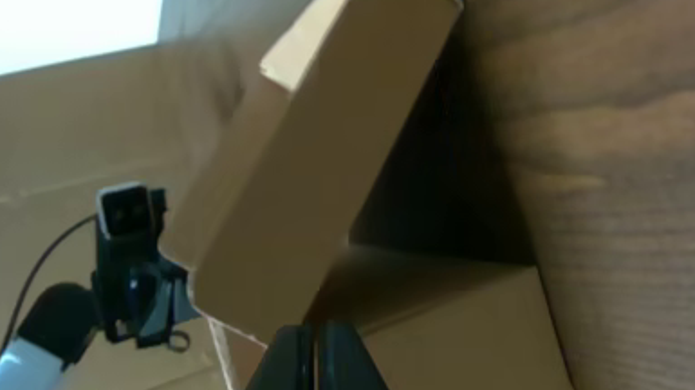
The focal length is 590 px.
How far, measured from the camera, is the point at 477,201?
9.46 inches

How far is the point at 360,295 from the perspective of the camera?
23.8 cm

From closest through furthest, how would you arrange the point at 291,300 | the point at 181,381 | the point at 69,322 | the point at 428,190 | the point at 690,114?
1. the point at 690,114
2. the point at 291,300
3. the point at 428,190
4. the point at 69,322
5. the point at 181,381

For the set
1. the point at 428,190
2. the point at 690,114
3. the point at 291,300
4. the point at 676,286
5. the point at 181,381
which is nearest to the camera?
the point at 690,114

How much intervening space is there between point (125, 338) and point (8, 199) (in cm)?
60.5

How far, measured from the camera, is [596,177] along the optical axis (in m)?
0.177

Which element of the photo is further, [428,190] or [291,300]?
[428,190]

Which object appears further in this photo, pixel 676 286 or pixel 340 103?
pixel 340 103

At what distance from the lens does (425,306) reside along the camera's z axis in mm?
203

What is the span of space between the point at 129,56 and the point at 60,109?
0.153 metres

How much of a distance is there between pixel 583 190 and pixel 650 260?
1.07 inches

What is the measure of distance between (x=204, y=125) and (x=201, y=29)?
19.2 cm

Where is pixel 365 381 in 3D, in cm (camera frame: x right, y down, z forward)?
(0.2, 2.2, 7.2)

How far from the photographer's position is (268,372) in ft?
0.243

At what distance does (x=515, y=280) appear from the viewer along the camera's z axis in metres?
0.213

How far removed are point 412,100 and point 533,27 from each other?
44 millimetres

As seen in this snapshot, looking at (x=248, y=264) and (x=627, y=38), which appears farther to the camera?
(x=248, y=264)

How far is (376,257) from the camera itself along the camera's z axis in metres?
0.319

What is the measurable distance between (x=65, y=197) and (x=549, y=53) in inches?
38.26

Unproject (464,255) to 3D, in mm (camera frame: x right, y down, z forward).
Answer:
(51, 26, 262)

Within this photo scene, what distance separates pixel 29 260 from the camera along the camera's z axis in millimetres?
954

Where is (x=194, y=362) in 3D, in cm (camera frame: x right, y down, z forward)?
(-27.4, 29.6, 105.1)

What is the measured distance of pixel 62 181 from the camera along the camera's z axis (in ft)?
3.217
